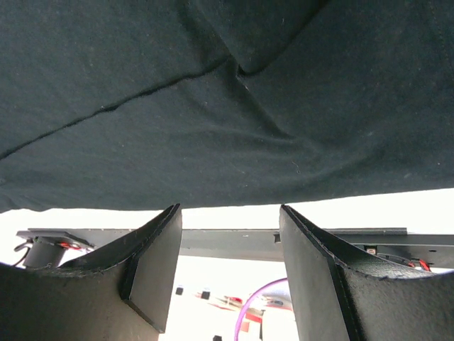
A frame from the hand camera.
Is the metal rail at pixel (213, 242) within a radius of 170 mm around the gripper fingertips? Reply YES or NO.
NO
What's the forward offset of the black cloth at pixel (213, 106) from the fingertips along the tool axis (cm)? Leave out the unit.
4.1
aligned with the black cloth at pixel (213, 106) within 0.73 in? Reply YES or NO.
NO
